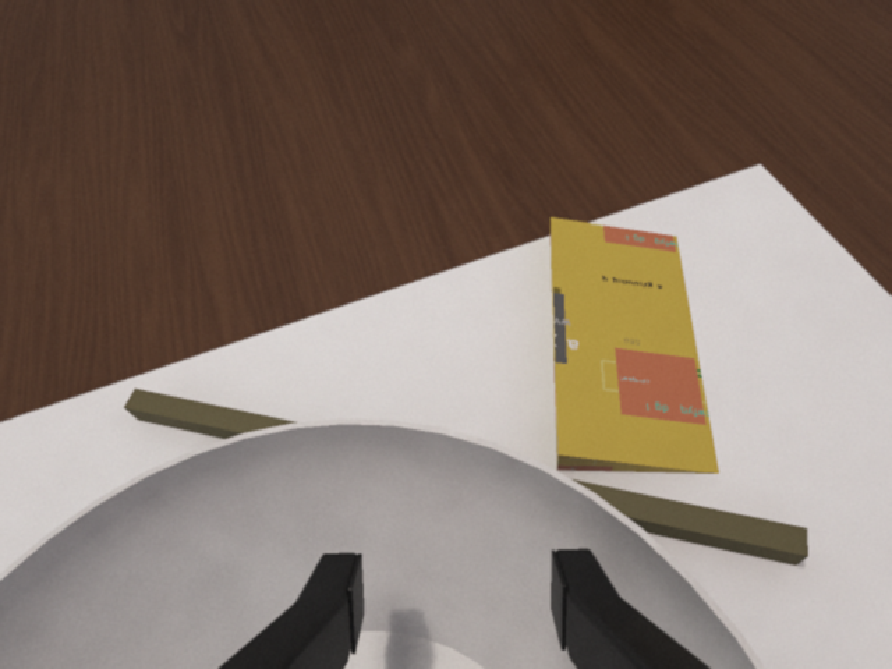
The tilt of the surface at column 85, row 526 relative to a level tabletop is 85°.
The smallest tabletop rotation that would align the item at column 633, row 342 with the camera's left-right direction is 86°.
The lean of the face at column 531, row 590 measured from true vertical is 41°.
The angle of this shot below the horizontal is 55°.
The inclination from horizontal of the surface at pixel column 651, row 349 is 14°.
